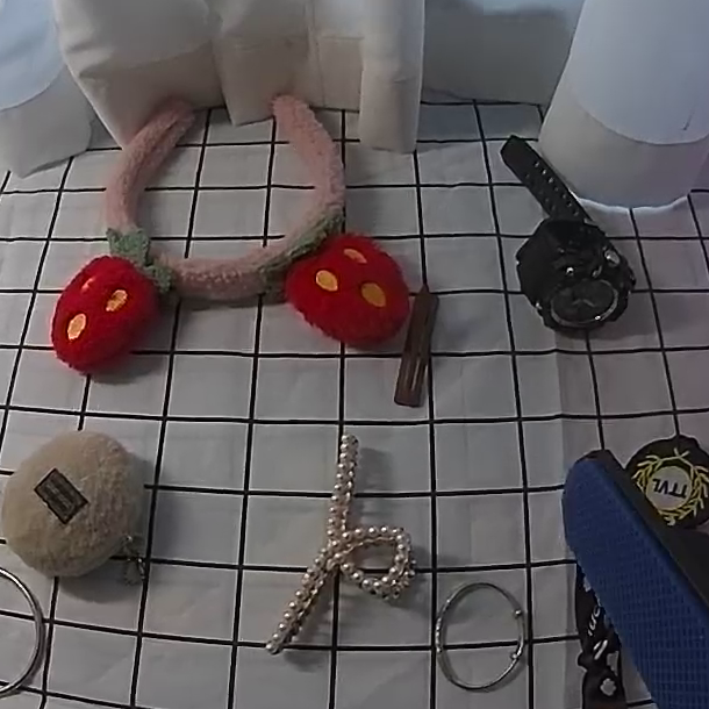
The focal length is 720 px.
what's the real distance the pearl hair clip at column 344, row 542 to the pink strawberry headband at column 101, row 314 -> 17.6 centimetres
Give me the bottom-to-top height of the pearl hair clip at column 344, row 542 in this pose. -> 3.1 centimetres
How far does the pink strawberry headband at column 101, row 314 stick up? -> 3.6 centimetres
